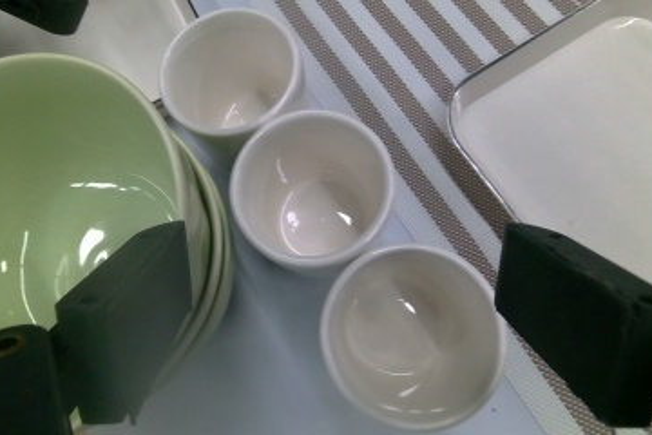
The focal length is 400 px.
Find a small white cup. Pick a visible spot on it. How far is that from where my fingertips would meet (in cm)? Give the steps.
Where the fingertips would meet: at (338, 239), depth ≈ 11.2 cm
Small white cup: at (413, 327), depth ≈ 19.2 cm
Forward = object depth − fingertip depth = 19.2 − 11.2 = 8.0 cm
Right of the fingertips ≈ 4.3 cm
Down from the fingertips ≈ 4.8 cm
Distance = √(forward² + right² + down²) = √(8.0² + 4.3² + 4.8²) = 10.3 cm
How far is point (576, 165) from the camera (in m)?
0.207
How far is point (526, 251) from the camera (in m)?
0.081
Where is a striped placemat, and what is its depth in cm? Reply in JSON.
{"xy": [392, 51], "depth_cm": 23.7}
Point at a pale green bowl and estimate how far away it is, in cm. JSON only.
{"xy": [58, 173], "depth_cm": 17.8}
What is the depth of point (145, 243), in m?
0.080
